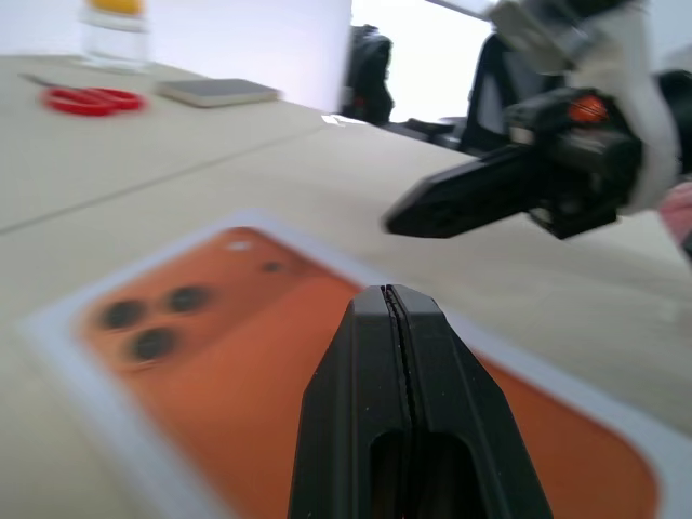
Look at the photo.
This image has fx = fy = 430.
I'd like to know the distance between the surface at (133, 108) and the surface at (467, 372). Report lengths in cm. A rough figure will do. 46 cm.
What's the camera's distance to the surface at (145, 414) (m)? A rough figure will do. 0.14 m.
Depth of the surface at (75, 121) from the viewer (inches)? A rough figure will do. 15 in.
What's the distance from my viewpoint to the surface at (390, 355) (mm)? 68 mm.
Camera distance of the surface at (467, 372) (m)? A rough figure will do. 0.07 m.
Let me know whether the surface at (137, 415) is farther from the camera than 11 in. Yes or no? No.
